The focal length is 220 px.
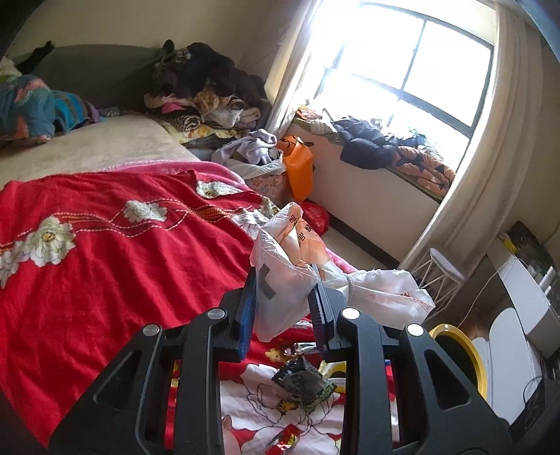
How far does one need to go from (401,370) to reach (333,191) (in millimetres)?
1719

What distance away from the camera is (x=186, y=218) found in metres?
0.42

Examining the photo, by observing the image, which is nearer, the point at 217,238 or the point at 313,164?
the point at 217,238

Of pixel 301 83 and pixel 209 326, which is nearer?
pixel 209 326

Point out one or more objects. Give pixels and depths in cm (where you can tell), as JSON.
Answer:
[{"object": "window sill", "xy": [415, 185]}, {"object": "orange bag", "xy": [298, 165], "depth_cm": 149.0}, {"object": "knotted white plastic bag", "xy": [287, 280], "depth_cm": 9.8}, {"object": "dark crumpled wrapper", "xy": [303, 383], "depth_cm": 19.7}]

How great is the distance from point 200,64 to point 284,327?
172.0 centimetres

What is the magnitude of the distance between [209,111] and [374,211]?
1451mm

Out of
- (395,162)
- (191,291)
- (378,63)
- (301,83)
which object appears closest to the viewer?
(191,291)

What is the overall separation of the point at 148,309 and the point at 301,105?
2040 mm

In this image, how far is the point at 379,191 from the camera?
146.7 cm

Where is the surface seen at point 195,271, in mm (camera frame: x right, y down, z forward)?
(-130, 75, 309)

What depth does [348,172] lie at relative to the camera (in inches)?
62.48

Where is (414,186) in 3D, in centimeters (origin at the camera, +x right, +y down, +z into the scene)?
(94.7, -25.7, 129.5)

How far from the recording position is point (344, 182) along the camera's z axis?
162.5 centimetres

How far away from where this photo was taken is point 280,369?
0.688 ft

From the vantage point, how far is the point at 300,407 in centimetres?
18.8

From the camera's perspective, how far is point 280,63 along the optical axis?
4.939 ft

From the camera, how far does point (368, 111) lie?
1.93m
